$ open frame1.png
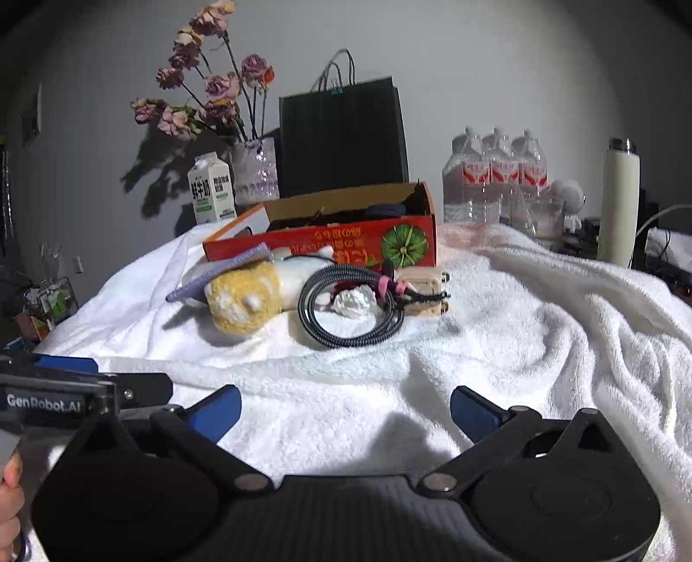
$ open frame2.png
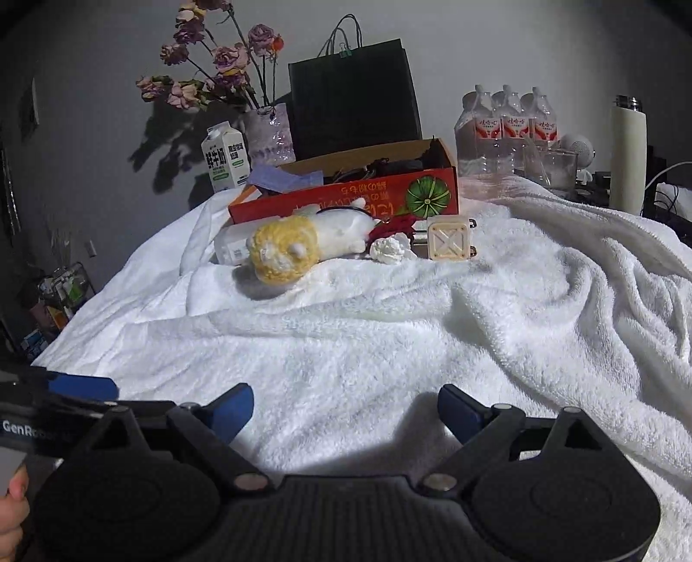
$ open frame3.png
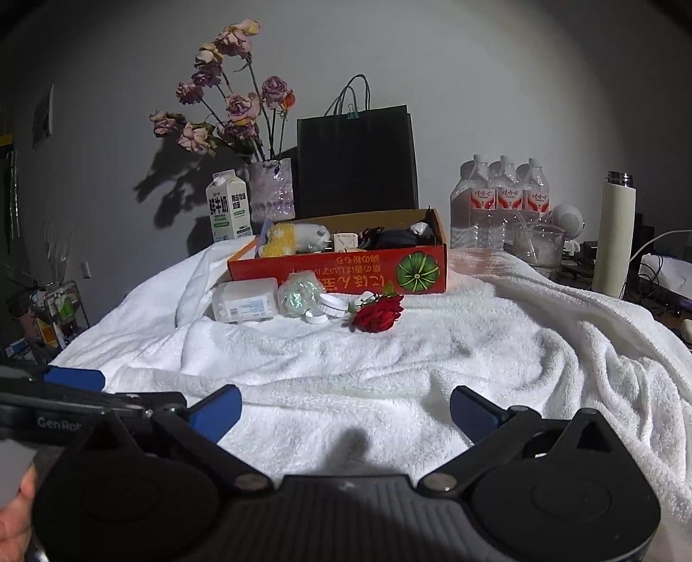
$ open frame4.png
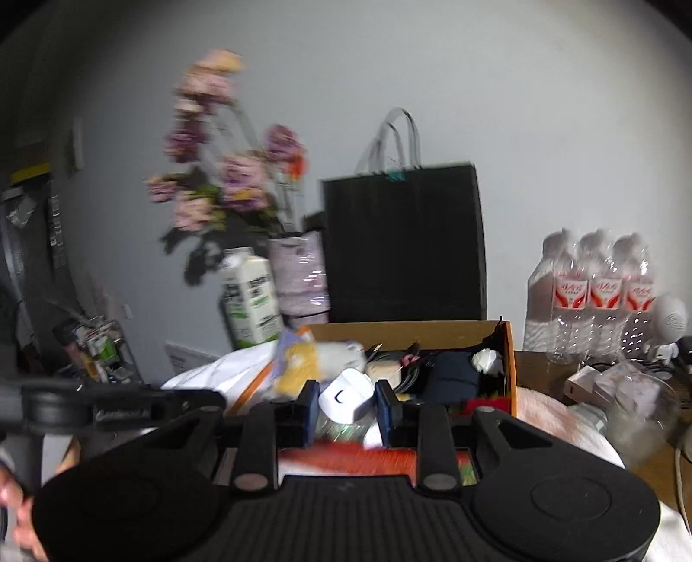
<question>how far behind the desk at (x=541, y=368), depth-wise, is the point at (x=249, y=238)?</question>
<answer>28.8cm</answer>
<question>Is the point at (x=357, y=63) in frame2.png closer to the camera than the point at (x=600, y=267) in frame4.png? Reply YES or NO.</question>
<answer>NO</answer>
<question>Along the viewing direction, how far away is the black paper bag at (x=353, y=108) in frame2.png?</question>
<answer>54.7cm</answer>
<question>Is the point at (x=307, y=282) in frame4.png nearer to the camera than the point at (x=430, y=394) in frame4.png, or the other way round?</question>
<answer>the point at (x=430, y=394) in frame4.png</answer>
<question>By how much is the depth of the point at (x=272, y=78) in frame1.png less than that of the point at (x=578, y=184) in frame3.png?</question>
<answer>10.0cm</answer>
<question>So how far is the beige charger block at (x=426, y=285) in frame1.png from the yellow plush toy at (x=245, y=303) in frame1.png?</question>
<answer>15.5cm</answer>
